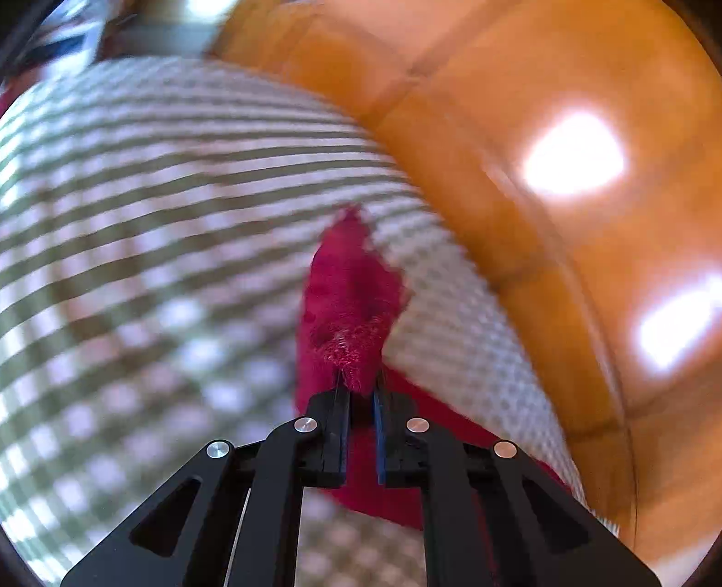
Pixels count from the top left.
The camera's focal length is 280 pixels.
The point at (563, 358) — depth? Don't use digits.
forty-one centimetres
Verify: the point at (400, 511) has smaller depth from the camera than the point at (318, 463). Reply YES or NO.
NO
Which has the larger distance to the camera, the point at (534, 385) or the point at (330, 288)?
the point at (534, 385)
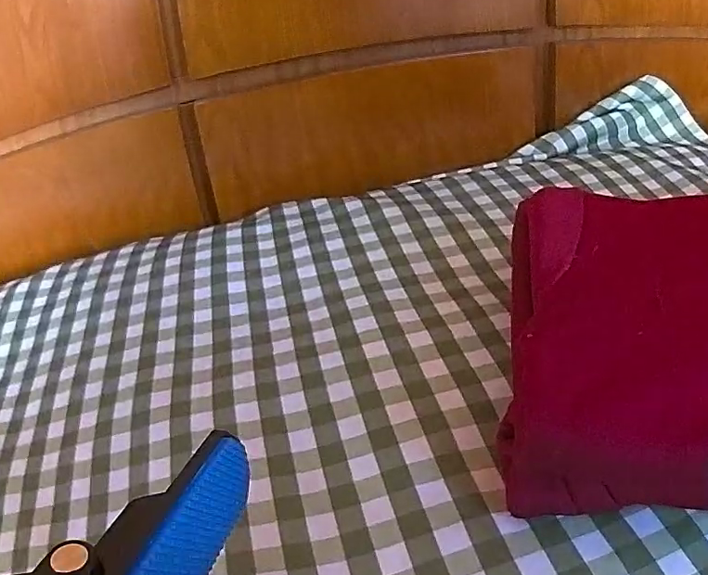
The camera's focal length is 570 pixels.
The point at (362, 504) — depth? Don't use digits.
twenty-seven centimetres
Verify: the point at (653, 331) has smaller depth from the camera than the point at (101, 299). Reply YES or NO.
YES
Which has the larger distance to the camera, the point at (282, 36) or the point at (192, 341)?
the point at (282, 36)
